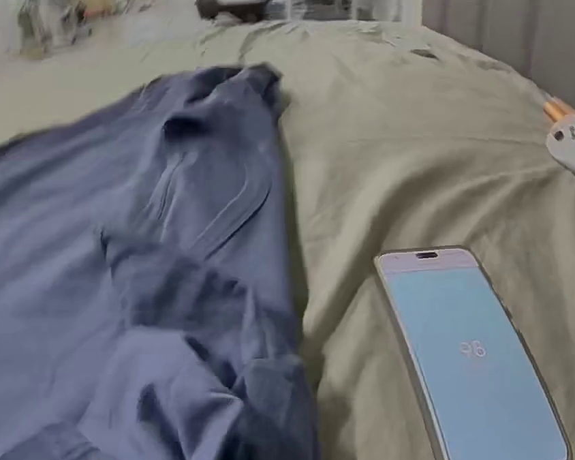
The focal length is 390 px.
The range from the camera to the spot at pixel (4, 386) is 0.162 metres.
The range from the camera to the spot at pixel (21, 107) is 0.557 metres.
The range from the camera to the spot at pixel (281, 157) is 0.346 metres.
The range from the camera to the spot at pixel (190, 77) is 0.418 metres.
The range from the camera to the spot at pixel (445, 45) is 0.775 metres.
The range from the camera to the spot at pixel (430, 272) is 0.232 metres.
